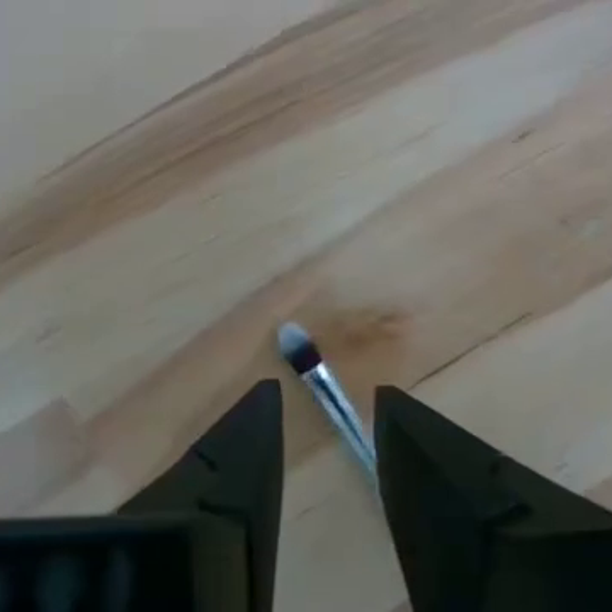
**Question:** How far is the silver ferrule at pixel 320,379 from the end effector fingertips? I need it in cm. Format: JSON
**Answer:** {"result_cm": 2.1}

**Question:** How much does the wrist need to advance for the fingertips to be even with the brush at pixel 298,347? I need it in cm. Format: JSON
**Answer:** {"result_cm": 2.2}

